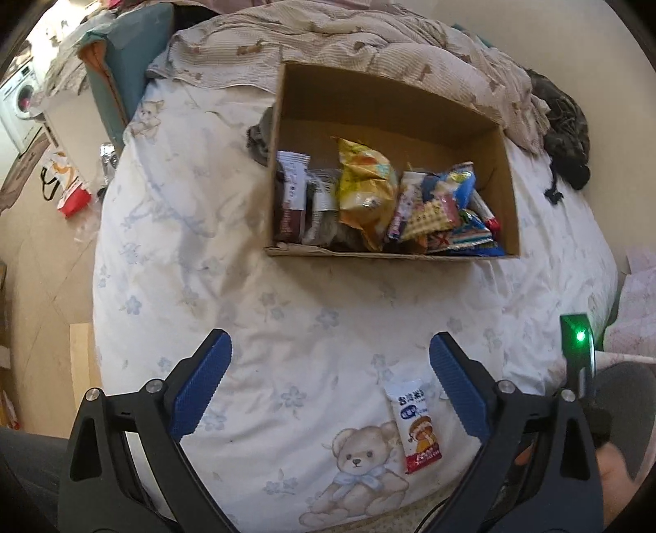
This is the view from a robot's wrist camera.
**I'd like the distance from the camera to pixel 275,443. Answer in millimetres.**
Approx. 183 millimetres.

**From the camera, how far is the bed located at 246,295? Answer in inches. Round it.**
Approx. 10 inches.

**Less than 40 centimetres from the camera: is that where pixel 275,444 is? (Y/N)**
Y.

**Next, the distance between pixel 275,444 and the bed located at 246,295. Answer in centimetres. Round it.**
Approx. 15 centimetres.

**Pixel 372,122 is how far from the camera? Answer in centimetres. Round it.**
Approx. 29 centimetres.

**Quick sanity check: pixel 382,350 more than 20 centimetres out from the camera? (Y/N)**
Y.

